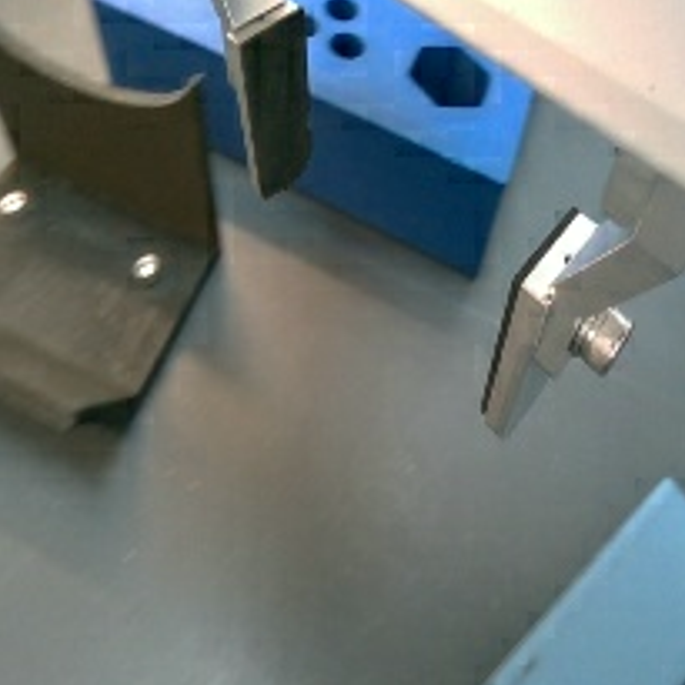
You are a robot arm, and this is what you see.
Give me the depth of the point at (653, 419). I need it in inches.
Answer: 9.6 inches
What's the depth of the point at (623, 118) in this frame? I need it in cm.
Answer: 6.6 centimeters
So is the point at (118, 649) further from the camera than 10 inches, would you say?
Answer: No
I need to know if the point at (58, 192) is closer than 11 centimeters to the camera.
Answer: No
